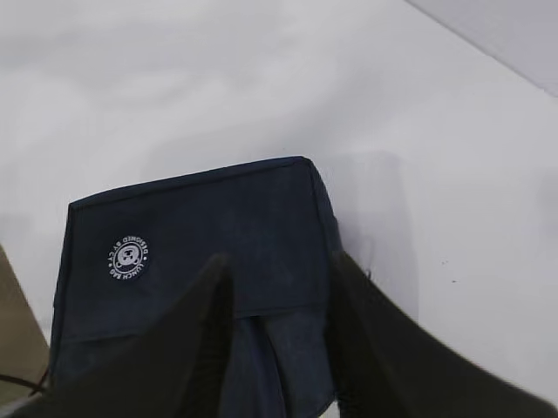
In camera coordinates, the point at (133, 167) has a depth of 52 cm.
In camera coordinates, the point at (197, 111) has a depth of 54 cm.
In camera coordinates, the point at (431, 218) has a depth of 45 cm.
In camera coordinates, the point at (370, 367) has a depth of 7 cm.
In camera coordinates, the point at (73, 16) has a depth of 66 cm.
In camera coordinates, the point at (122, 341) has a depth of 33 cm.
